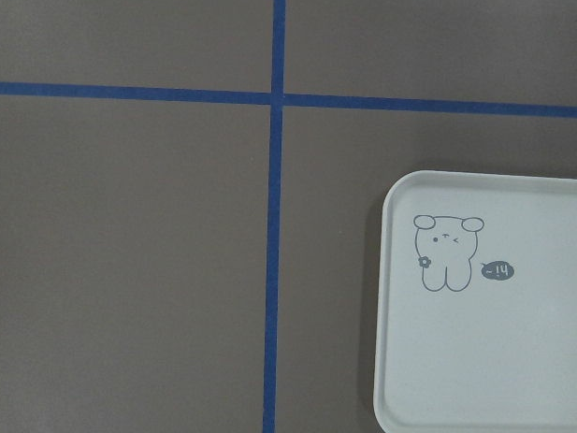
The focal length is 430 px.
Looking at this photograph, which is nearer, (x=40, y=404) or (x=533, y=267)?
(x=40, y=404)

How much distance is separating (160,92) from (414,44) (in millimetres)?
214

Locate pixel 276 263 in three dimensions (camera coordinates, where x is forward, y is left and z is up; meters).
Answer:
(0.355, 0.010, -0.038)

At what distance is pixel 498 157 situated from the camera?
1.205 feet

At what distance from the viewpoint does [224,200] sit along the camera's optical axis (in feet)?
1.16

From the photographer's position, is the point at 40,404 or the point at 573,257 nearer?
the point at 40,404

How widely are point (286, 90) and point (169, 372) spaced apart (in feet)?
0.81

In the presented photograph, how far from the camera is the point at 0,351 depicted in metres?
0.34

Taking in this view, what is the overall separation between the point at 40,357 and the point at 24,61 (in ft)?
0.77

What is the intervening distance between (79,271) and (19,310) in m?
0.06

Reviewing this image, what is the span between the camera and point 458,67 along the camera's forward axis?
0.37 meters

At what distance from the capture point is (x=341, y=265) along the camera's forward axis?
35.7 cm

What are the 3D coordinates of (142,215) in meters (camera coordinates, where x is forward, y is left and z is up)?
(0.349, 0.117, 0.001)

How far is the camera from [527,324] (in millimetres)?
364

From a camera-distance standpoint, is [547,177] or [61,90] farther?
[547,177]

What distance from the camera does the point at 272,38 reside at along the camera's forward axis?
357 millimetres

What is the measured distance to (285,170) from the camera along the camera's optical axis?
357mm

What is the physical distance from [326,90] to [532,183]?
0.19 m

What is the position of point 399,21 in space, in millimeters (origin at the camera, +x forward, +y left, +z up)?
(364, -93, 164)

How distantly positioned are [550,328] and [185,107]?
14.02 inches

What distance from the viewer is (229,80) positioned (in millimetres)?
355
